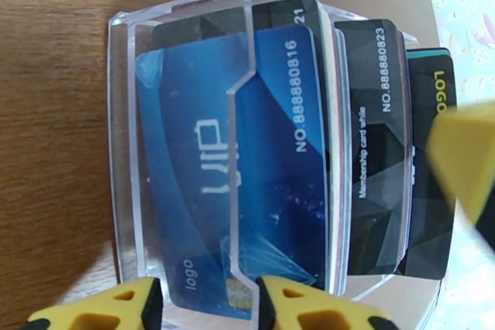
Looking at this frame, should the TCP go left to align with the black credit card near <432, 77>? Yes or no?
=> no
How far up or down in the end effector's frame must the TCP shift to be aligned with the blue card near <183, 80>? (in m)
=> up: 0.053 m
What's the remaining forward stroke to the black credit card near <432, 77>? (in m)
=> 0.040 m
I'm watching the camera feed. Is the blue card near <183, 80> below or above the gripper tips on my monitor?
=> above
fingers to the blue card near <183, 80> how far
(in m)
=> 0.058 m
